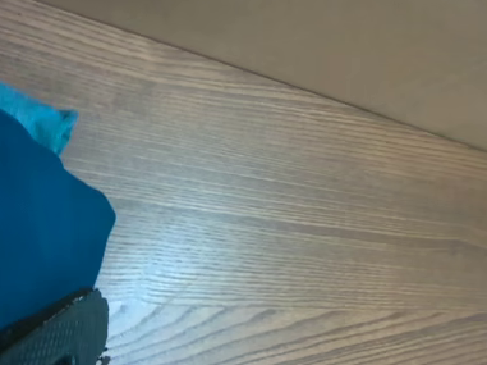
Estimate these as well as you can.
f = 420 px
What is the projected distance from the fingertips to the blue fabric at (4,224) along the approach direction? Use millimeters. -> 106 millimeters
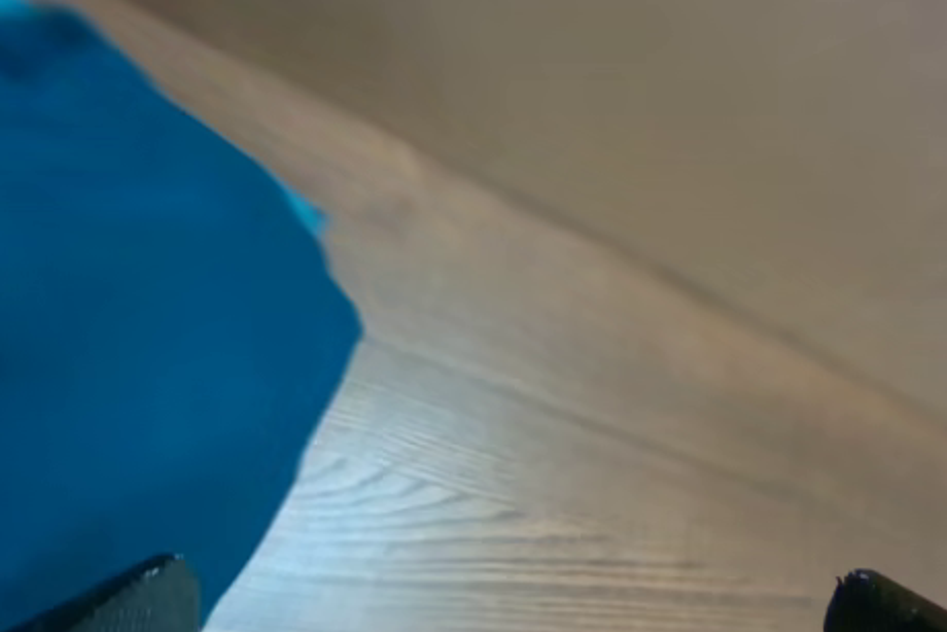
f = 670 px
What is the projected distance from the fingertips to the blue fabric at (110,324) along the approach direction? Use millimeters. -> 190 millimeters
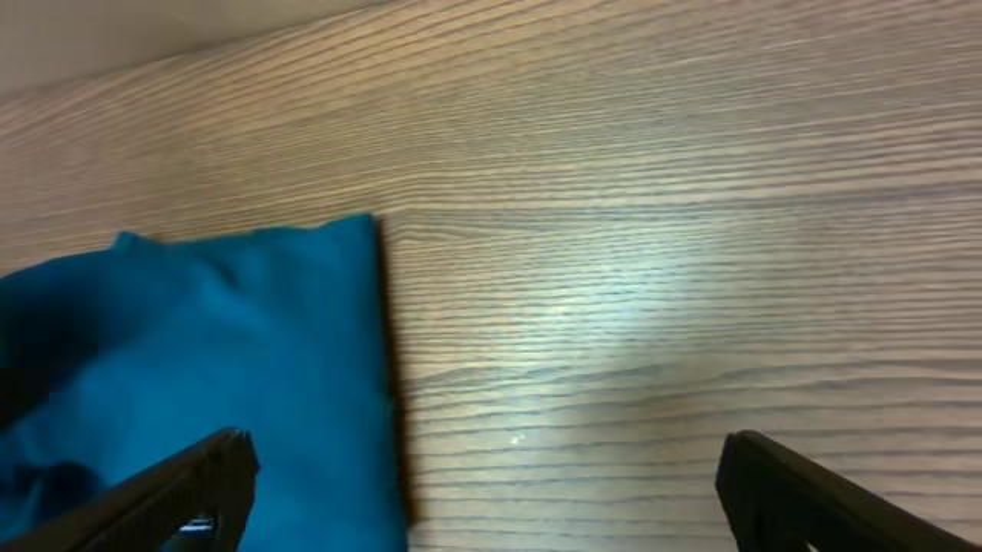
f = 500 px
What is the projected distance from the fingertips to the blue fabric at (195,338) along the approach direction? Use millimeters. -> 194 millimeters
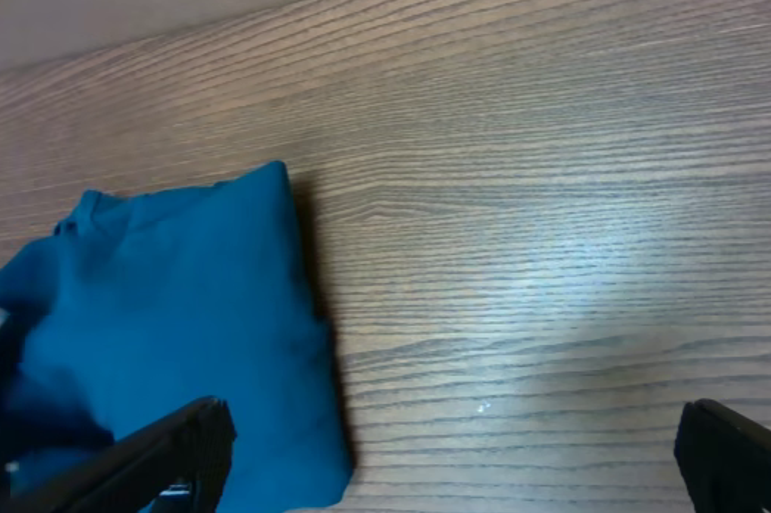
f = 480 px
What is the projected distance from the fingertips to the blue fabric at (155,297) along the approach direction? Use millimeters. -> 192 millimeters
